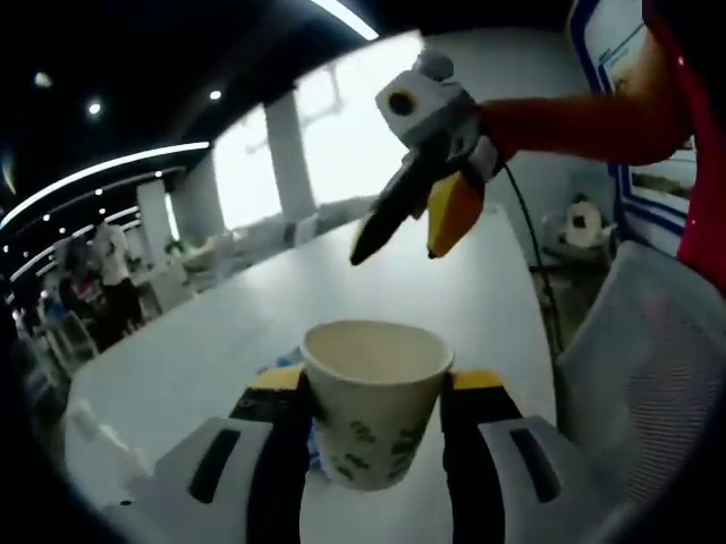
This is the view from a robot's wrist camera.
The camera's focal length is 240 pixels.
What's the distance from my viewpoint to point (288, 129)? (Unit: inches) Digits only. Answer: 105.0
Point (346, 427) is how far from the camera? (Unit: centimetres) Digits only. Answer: 7.7
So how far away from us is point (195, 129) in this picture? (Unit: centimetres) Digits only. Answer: 281.0
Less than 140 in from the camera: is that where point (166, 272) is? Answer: Yes.
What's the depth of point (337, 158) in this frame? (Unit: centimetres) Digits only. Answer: 261.6
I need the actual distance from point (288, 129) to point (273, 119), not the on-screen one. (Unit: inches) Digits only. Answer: 13.9
